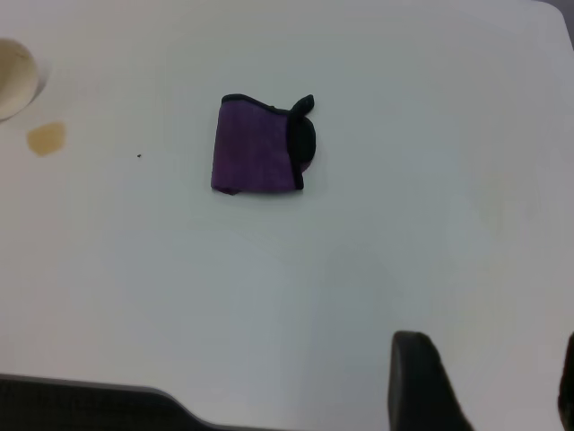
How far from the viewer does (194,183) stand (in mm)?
577

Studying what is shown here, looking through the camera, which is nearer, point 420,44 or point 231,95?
point 231,95

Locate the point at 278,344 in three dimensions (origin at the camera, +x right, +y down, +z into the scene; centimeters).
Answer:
(-0.3, 11.1, 48.6)

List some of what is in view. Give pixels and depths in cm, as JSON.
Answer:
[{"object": "rag", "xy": [260, 148], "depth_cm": 57.6}]

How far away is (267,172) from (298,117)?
0.093 metres

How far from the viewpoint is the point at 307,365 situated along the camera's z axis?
47.6 centimetres

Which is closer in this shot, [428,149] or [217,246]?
[217,246]

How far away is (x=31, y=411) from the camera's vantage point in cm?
44.9

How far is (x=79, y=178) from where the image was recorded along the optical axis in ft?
1.893

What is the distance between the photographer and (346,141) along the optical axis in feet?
2.014

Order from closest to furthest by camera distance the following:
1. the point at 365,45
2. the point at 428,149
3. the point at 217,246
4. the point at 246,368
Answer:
1. the point at 246,368
2. the point at 217,246
3. the point at 428,149
4. the point at 365,45

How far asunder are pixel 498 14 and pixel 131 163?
1.713 feet

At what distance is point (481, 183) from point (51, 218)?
17.57 inches

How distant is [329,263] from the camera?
20.87 inches

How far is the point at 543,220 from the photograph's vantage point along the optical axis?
56.4 cm

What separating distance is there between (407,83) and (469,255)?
23.8 cm

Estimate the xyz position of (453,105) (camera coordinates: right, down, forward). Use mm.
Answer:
(202, -135, 647)

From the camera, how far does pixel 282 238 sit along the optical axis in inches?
21.43
